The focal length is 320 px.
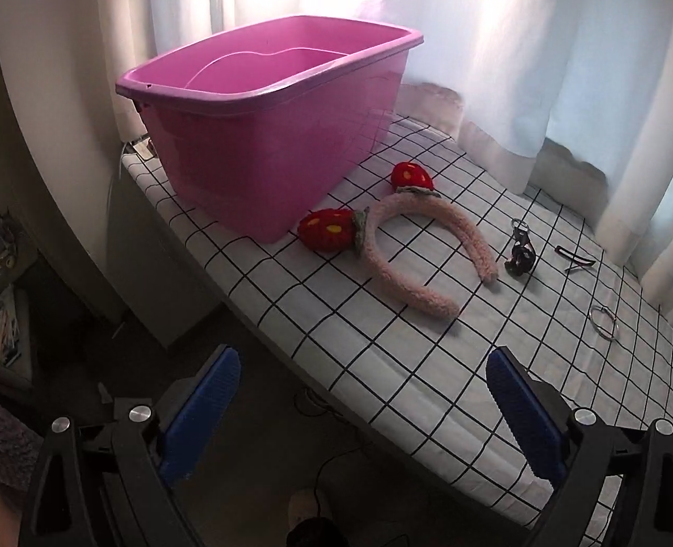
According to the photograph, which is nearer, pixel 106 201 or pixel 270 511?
pixel 106 201

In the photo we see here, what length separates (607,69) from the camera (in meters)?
0.258

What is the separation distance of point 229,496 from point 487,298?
930 millimetres

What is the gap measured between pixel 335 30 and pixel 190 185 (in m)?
0.342

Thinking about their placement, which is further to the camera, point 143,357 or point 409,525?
point 143,357

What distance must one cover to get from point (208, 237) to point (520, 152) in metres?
0.432

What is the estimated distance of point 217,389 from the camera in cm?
9.5

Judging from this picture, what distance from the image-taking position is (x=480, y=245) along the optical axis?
338 millimetres

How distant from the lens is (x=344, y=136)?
1.141 feet

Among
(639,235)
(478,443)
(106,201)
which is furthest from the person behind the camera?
(106,201)

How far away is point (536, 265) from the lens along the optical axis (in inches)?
13.79

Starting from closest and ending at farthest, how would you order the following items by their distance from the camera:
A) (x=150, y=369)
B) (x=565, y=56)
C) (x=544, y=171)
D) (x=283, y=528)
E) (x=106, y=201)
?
(x=565, y=56) < (x=544, y=171) < (x=106, y=201) < (x=283, y=528) < (x=150, y=369)

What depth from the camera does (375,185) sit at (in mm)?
423

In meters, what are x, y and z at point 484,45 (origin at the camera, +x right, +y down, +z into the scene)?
(0.206, -0.329, 0.342)

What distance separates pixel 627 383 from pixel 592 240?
23.6 centimetres

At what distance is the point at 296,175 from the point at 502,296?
0.841 feet

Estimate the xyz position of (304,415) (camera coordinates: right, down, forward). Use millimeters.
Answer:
(-105, 442, 934)

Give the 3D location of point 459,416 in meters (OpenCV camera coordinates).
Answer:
(0.106, 0.128, 0.249)

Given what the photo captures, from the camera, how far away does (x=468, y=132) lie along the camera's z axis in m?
0.457

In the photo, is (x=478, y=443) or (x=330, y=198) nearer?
(x=478, y=443)

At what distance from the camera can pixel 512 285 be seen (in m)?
0.333

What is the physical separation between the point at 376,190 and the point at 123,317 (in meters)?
1.182

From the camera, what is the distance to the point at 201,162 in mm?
286
